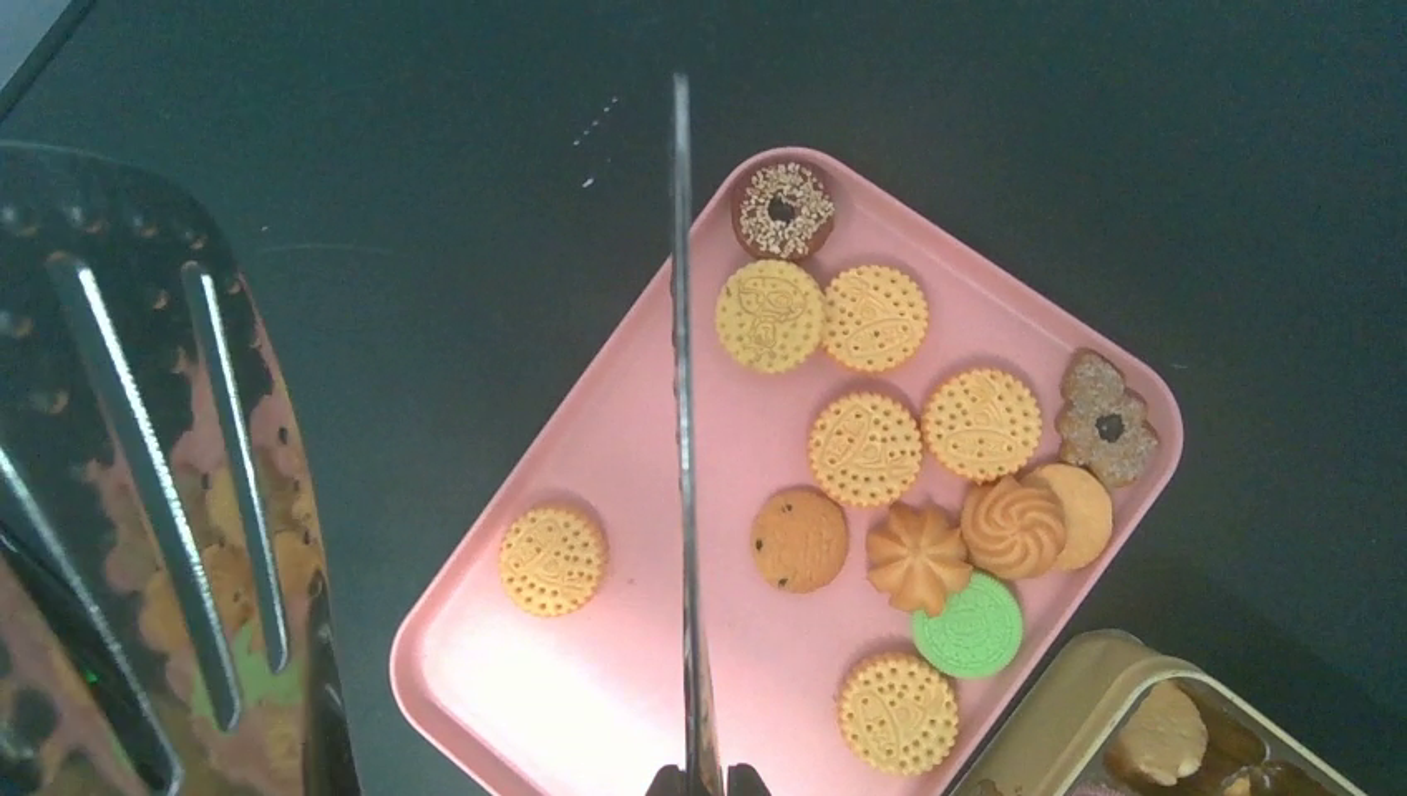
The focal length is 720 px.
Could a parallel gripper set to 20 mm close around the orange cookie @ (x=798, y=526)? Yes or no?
no
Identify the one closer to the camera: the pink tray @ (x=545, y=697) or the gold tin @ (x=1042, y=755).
gold tin
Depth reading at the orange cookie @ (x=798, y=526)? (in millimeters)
303
